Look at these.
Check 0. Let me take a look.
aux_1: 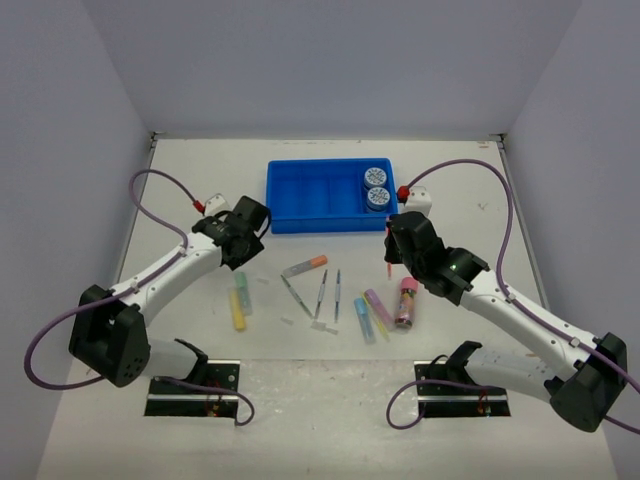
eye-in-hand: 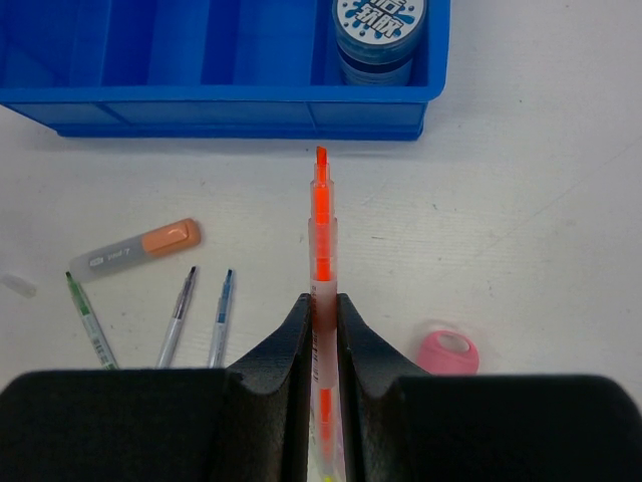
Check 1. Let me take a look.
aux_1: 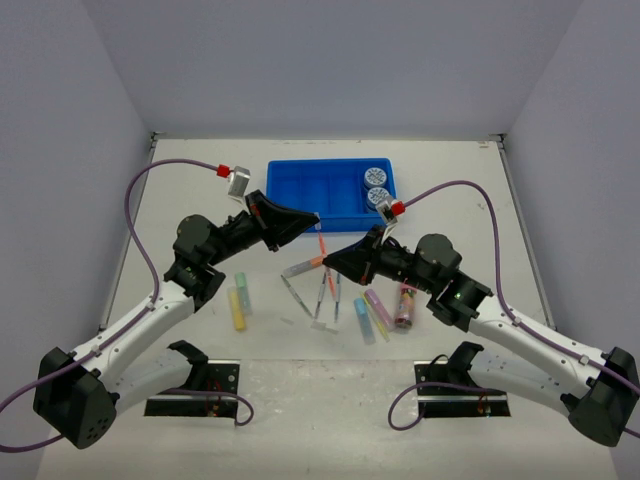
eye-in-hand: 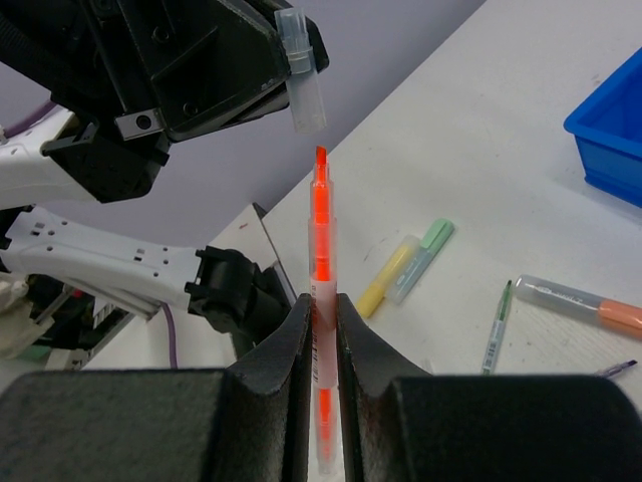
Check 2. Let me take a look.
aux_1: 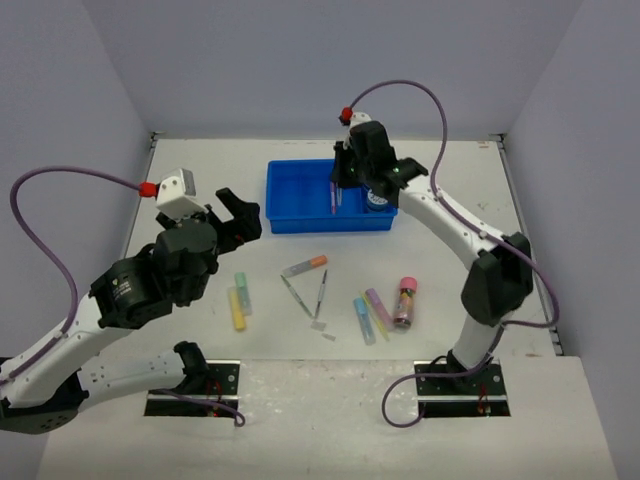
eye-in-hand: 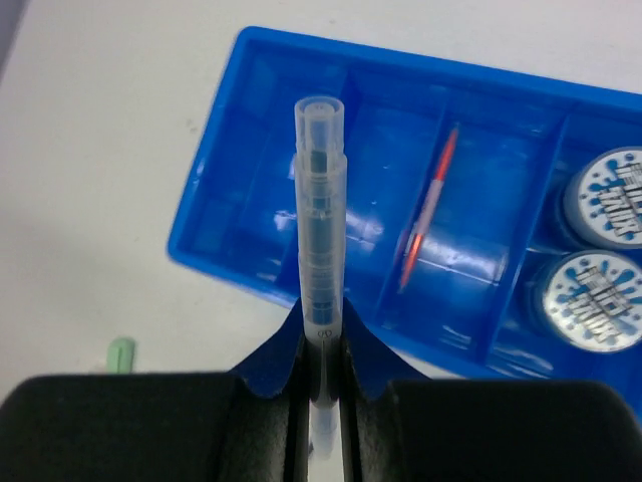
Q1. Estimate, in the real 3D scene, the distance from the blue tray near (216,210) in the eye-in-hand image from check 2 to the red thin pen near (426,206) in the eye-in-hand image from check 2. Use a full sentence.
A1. From the blue tray near (216,210) in the eye-in-hand image from check 2 to the red thin pen near (426,206) in the eye-in-hand image from check 2 it is 182 mm.

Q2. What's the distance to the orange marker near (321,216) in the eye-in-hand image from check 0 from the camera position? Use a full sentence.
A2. The orange marker near (321,216) in the eye-in-hand image from check 0 lies at roughly 130 mm from the camera.

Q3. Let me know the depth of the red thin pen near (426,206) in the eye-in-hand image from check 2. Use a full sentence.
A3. The photo places the red thin pen near (426,206) in the eye-in-hand image from check 2 at a depth of 330 mm.

